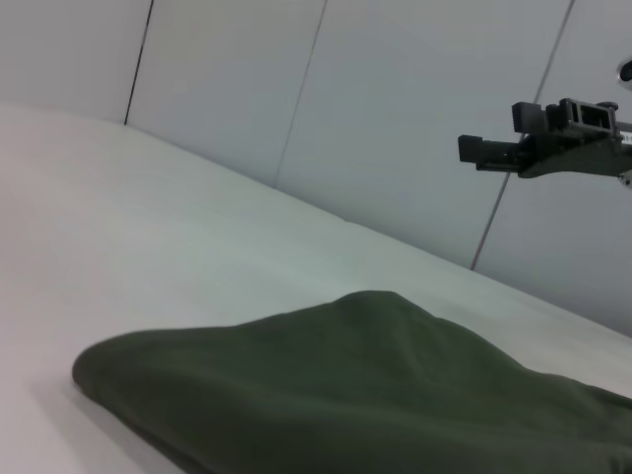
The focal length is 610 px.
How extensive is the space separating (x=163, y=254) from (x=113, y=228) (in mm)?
64

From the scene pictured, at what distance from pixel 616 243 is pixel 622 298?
0.074m

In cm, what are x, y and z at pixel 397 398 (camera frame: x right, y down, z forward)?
(4.7, 9.5, 35.8)

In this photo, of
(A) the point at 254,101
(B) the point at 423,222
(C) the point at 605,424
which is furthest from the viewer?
(A) the point at 254,101

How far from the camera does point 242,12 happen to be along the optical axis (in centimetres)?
113.7

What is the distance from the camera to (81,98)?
1.174 m

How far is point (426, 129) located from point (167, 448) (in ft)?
2.571

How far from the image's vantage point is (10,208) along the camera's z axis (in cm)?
52.4

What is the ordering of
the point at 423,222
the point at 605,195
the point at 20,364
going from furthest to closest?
the point at 423,222 → the point at 605,195 → the point at 20,364

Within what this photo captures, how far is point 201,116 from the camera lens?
1.196m

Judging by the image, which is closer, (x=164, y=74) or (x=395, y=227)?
(x=395, y=227)

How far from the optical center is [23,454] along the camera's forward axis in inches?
9.31

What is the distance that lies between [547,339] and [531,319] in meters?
0.064

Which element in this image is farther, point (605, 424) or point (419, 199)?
point (419, 199)

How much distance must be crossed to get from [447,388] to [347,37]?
775 millimetres

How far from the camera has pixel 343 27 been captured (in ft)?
3.398

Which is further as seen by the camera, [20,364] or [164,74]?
[164,74]

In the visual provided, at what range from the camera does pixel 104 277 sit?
0.437 meters

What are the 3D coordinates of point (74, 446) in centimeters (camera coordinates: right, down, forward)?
(-9.9, 8.6, 25.0)

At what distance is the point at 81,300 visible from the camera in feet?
1.272

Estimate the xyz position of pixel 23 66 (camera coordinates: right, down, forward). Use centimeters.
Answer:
(-50.6, -29.5, 106.4)

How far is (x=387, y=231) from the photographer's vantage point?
1.003 meters

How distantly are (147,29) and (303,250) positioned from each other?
2.520 feet
